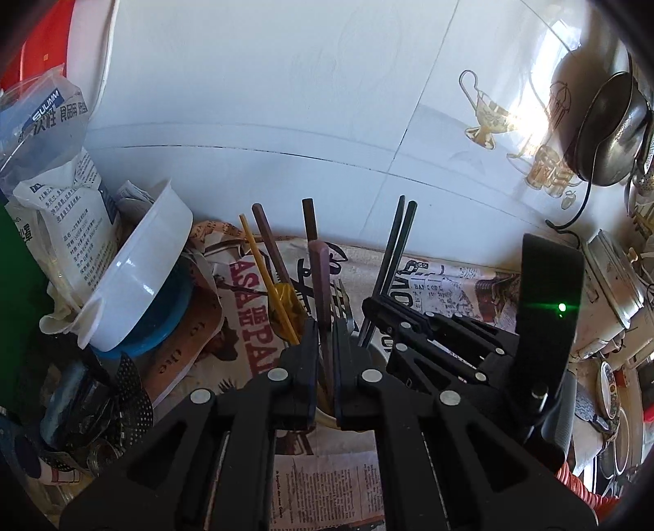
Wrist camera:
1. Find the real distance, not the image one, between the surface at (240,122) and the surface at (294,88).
3 inches
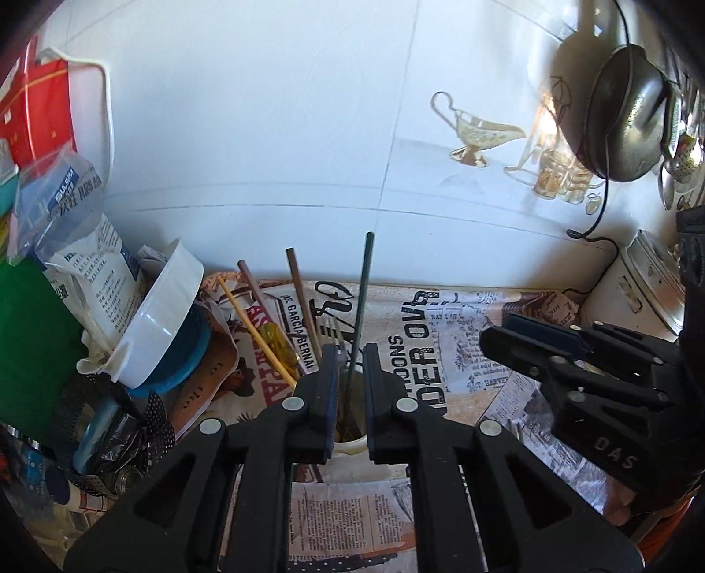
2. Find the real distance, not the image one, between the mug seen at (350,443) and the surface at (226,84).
14 inches
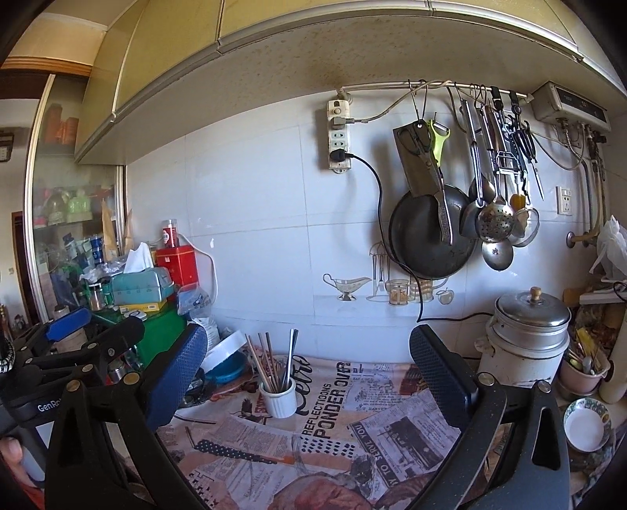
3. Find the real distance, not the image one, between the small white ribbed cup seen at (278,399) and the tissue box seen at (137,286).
21 inches
